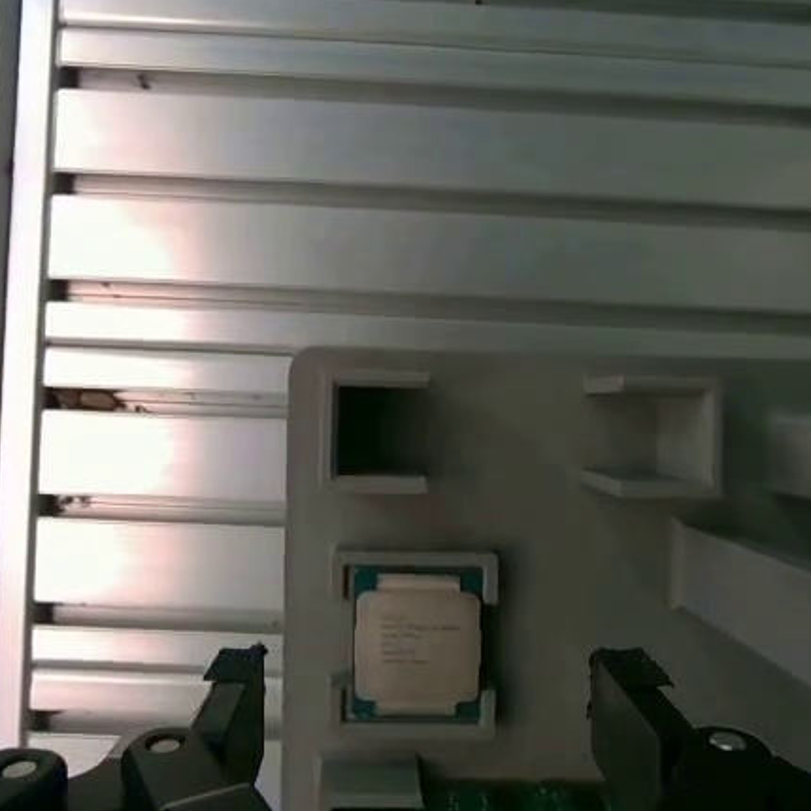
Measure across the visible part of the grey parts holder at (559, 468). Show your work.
Actual size ≈ 15.5 cm
Edges: (576, 779), (584, 357)
Apparent size = √((584 - 576)² + (779 - 357)²) = 422 px
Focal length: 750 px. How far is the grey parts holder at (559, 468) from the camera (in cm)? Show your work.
Depth = focal length × actual size / apparent size = 750 × 15.5 / 422 = 27.5 cm
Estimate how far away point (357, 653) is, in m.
0.255
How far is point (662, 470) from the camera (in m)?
0.267
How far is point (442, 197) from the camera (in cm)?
27.9
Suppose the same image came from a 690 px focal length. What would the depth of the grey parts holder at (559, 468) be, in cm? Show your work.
Depth = focal length × actual size / apparent size = 690 × 15.5 / 422 = 25.3 cm
